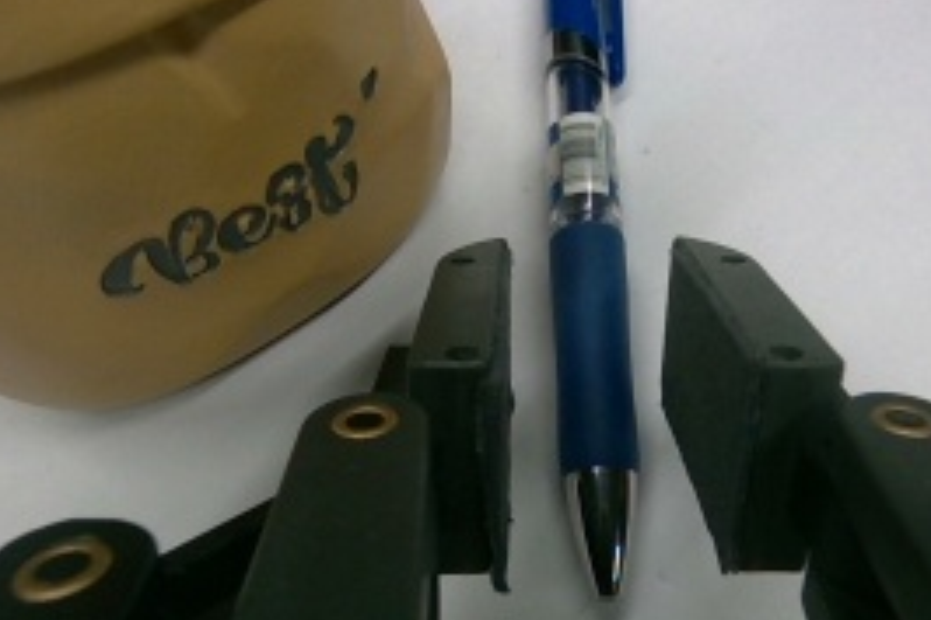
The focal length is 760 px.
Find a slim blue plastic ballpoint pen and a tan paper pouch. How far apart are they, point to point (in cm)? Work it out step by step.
Slim blue plastic ballpoint pen: at (593, 313), depth ~ 11.1 cm
Tan paper pouch: at (127, 148), depth ~ 7.3 cm
Offset across the image ~ 5.0 cm
Depth offset = 11.1 - 7.3 = 3.8 cm
Straight-line distance = sqrt(offset across the image**2 + depth offset**2) = sqrt(5.0**2 + 3.8**2) = 6.3 cm
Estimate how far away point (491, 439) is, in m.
0.080
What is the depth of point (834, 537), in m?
0.073
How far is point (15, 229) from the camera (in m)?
0.076
